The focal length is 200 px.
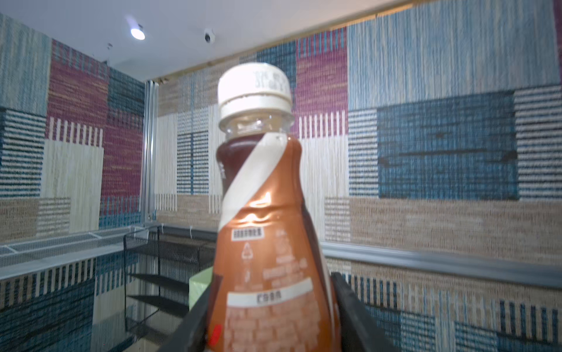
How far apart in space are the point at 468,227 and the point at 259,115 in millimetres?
562

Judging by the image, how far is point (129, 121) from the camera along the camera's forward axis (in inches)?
29.90

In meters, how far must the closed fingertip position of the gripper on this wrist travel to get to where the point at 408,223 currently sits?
0.494

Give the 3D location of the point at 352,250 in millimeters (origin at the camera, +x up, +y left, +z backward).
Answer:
(-179, -186, -495)

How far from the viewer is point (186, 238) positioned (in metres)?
0.700

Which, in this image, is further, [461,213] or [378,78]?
[378,78]

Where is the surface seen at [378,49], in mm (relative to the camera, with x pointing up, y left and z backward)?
(293, -252, -498)

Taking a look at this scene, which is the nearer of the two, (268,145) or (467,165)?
(268,145)

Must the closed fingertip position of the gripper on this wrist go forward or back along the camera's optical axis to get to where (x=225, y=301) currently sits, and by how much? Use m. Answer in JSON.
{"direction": "back", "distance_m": 0.027}

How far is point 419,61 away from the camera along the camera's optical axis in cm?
46.6

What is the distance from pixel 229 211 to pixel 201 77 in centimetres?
77.7

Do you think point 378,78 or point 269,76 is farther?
point 378,78

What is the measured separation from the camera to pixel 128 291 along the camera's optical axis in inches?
29.30

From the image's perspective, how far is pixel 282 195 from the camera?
0.077m

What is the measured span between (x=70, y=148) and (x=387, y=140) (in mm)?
911

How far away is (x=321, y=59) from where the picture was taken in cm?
55.0

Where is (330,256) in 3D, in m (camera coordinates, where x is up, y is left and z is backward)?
(-0.213, -0.144, -0.545)

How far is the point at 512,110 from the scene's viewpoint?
40.5 centimetres

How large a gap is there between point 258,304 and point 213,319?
1.8 cm

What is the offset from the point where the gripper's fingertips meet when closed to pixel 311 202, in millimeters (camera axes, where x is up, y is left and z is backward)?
(-26, -96, -469)

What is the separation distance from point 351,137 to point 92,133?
32.23 inches

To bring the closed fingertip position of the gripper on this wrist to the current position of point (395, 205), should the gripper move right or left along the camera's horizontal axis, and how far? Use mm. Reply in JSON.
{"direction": "right", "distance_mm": 288}

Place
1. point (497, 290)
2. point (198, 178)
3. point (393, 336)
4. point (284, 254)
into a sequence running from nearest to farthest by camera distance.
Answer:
1. point (284, 254)
2. point (497, 290)
3. point (393, 336)
4. point (198, 178)

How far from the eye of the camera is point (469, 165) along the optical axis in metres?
0.429

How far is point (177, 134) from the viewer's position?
767 millimetres

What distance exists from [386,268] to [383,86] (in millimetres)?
424

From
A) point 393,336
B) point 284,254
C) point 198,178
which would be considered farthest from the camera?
point 198,178
